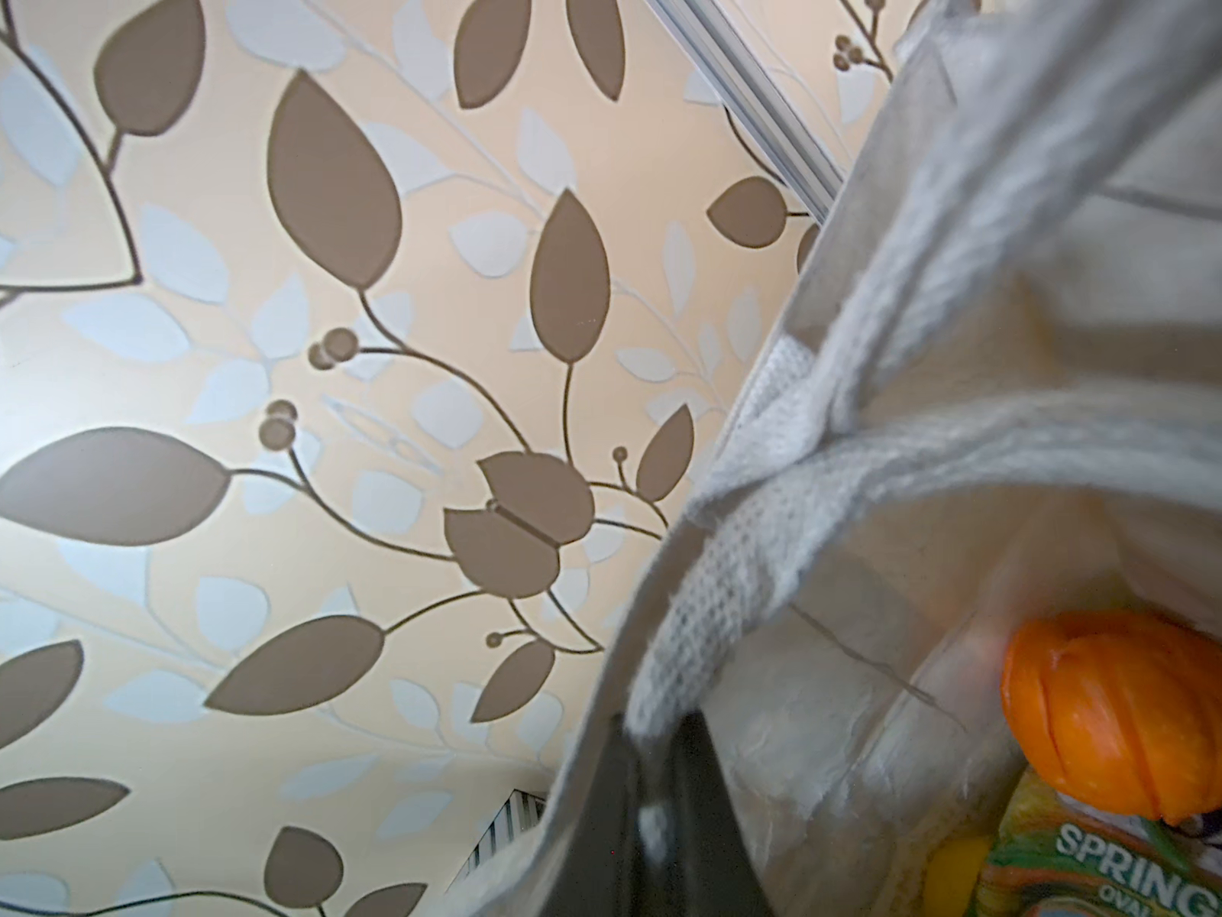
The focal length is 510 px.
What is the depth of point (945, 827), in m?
0.239
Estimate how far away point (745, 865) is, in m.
0.061
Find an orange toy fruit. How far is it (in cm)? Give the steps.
Pixel: (1131, 704)
Opposite edges: (1117, 813), (1152, 615)
Size in pixels = sqrt((1152 - 1117)**2 + (813 - 615)**2) = 201 px
Actual size ~ 6.8 cm
Distance = focal length * actual size / size in pixels = 510 * 6.8 / 201 = 17.3 cm
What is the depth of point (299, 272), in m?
0.433
